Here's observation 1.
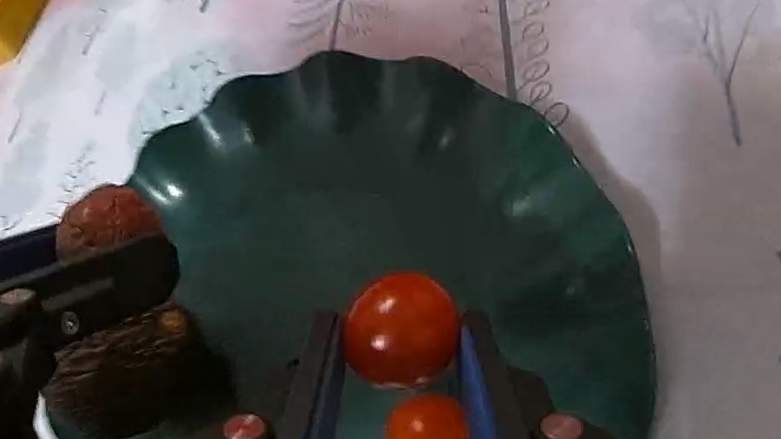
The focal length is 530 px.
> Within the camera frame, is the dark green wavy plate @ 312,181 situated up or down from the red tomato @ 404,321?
Up
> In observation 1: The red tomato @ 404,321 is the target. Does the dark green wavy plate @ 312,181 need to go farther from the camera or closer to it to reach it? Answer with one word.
Closer
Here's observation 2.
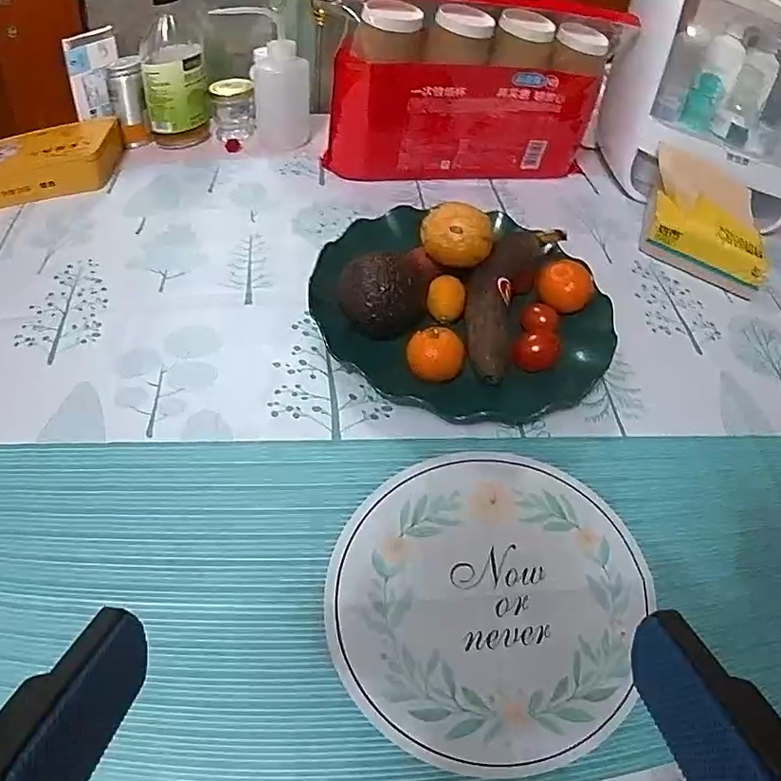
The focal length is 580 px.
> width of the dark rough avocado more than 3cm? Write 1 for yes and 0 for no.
1
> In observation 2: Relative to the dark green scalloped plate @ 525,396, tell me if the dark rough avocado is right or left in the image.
Left
